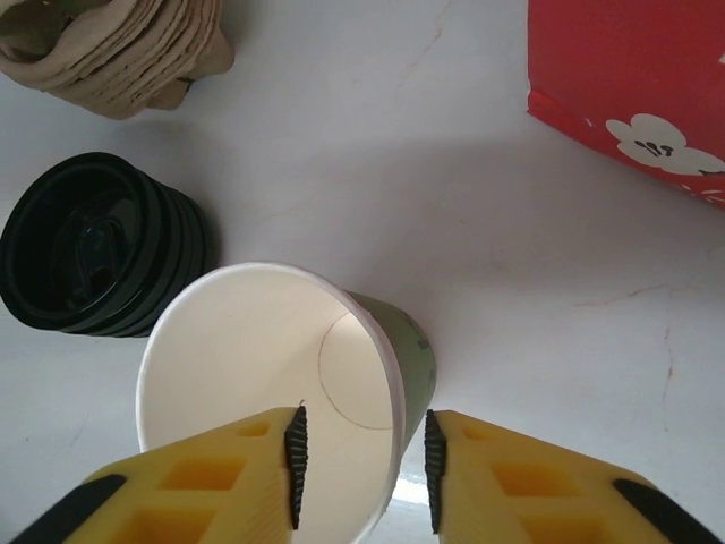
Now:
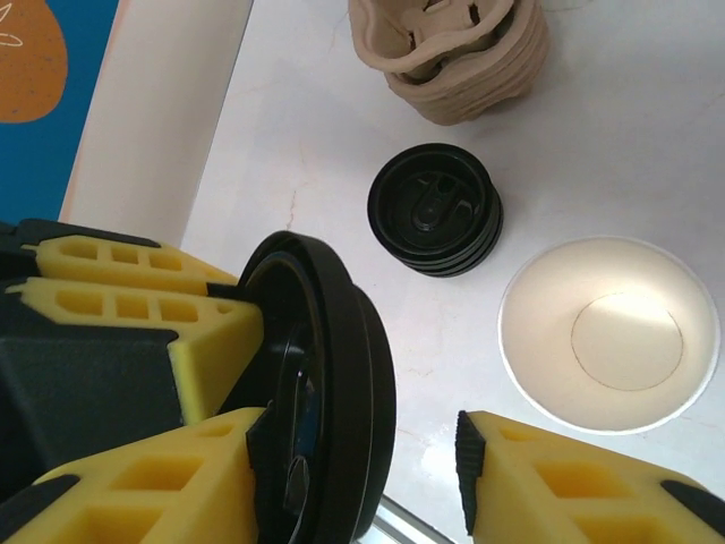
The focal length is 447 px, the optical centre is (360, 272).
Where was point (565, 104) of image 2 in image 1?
[272, 77]
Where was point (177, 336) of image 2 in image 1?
moved
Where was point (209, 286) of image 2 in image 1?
moved
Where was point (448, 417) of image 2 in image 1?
hidden
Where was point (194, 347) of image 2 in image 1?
moved
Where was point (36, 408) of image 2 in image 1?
moved
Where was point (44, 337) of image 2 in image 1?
moved
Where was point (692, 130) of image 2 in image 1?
[403, 95]
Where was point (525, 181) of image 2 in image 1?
[242, 180]
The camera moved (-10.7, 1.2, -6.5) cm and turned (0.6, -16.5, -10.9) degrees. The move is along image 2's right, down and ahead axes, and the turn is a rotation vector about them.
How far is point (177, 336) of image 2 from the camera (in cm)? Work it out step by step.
Match in image 1: it moved, so can't triangulate
Estimated depth ≈ 10.9 cm
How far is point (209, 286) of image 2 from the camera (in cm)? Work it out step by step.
Match in image 1: it moved, so can't triangulate
Estimated depth ≈ 14.3 cm
